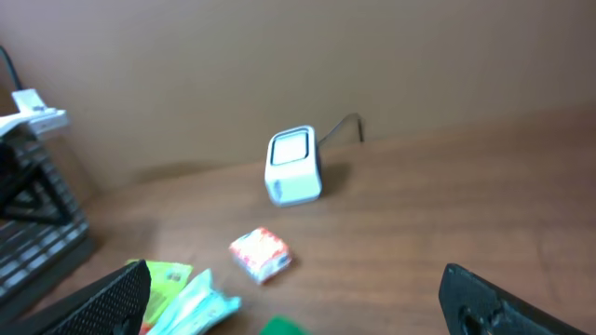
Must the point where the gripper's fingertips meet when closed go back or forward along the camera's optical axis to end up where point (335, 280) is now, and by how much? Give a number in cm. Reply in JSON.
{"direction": "forward", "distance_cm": 24.5}

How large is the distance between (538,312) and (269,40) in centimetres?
59.2

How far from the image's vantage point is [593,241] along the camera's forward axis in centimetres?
27.9

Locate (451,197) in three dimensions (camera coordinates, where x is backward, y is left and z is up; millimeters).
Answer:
(-396, -205, -41)

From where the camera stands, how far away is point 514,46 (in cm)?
47.0

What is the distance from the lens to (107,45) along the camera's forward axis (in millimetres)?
697

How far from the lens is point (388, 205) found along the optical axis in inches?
16.77

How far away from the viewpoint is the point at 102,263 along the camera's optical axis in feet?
1.813

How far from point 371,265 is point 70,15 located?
2.728 feet

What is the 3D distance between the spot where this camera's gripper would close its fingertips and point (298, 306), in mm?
259

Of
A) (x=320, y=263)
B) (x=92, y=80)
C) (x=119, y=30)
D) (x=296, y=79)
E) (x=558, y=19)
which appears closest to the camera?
(x=320, y=263)

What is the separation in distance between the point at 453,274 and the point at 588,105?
58.7cm

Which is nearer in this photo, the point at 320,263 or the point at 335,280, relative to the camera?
the point at 335,280

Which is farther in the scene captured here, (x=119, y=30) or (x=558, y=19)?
(x=119, y=30)

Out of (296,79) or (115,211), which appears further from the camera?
(115,211)

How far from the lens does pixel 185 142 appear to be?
78.2 cm

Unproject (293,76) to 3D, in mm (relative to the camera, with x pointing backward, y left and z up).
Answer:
(-603, 2, 180)

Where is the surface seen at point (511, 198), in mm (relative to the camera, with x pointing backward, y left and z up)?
(-359, -260, -38)

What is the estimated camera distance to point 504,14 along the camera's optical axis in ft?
1.487

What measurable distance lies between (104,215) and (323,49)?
2.221 ft

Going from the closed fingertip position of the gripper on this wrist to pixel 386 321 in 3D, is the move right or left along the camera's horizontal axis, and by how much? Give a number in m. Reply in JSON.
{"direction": "right", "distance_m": 0.084}

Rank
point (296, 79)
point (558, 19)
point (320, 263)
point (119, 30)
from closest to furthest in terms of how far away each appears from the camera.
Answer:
point (320, 263)
point (558, 19)
point (296, 79)
point (119, 30)

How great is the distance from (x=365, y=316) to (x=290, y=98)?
452 mm

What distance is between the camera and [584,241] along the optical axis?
28.2 centimetres

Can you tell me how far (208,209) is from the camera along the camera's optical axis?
604mm

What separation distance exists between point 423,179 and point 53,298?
633 mm

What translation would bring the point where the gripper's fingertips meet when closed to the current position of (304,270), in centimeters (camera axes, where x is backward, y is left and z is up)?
(-27.6, -1.1, -9.2)
